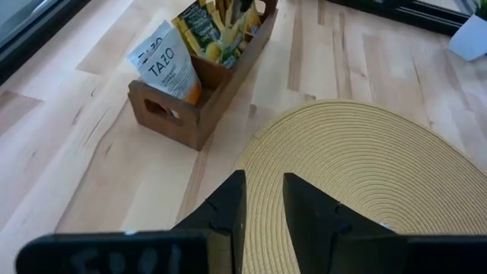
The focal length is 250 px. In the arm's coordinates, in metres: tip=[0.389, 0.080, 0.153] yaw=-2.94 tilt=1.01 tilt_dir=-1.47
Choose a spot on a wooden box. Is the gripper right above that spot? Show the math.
Wooden box: pixel (190, 129)
Spot straight below the gripper: (232, 255)
Offset right in the picture ≈ -0.051 m
Offset up in the picture ≈ 0.102 m
Picture right, in the arm's axes = (cos(yaw), sin(yaw)) = (cos(-2.94), sin(-2.94)) = (-0.980, -0.200)
Picture up, in the arm's axes = (-sin(yaw), cos(yaw)) = (0.200, -0.980)
Move = offset right × picture right + offset up × picture up = -0.051 × (-0.980, -0.200) + 0.102 × (0.200, -0.980) = (0.070, -0.090) m
Goal = tip + move = (0.389, 0.080) + (0.070, -0.090) = (0.459, -0.010) m
Length of the move = √(0.070² + (-0.090)²) = 0.114 m
Lined up (within 0.02 m)? 0.114 ≥ 0.02, so no
